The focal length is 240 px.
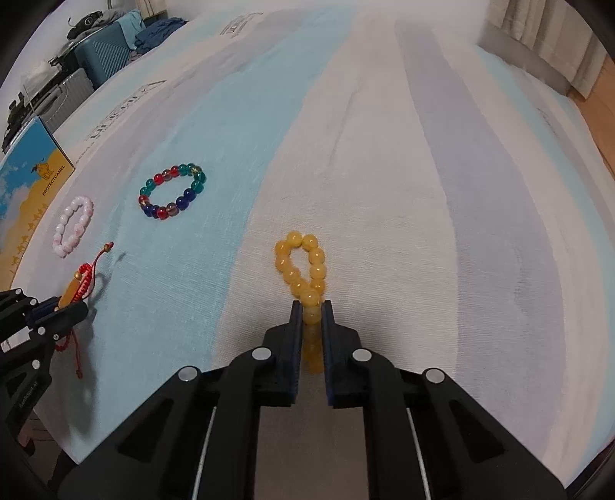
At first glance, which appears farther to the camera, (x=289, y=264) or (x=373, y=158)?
(x=373, y=158)

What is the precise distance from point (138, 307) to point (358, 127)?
253 millimetres

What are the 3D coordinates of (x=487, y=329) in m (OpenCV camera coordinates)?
(0.124, 0.056, 0.128)

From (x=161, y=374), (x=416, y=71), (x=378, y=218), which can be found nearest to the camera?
(x=161, y=374)

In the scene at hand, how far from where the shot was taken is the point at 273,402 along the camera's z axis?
6.3 centimetres

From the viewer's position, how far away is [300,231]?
0.510 feet

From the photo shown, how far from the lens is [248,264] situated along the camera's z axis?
0.144 m

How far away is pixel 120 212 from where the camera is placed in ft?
0.534

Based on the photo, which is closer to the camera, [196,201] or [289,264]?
[289,264]

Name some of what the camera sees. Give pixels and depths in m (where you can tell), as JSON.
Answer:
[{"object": "yellow bead bracelet", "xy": [302, 265]}, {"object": "striped bed cover", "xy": [384, 192], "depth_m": 0.174}]

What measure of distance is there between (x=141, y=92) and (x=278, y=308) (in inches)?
20.72

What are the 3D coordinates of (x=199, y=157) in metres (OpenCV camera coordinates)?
(-0.107, -0.087, 0.192)

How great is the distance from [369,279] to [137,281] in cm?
16.3

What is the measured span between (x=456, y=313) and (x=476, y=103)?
16.13 inches

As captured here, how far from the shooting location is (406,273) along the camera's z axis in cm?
14.4

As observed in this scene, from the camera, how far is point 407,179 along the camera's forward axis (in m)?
0.182

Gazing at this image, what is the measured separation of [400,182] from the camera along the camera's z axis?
0.180 metres

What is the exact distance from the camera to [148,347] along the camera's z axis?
0.386 feet
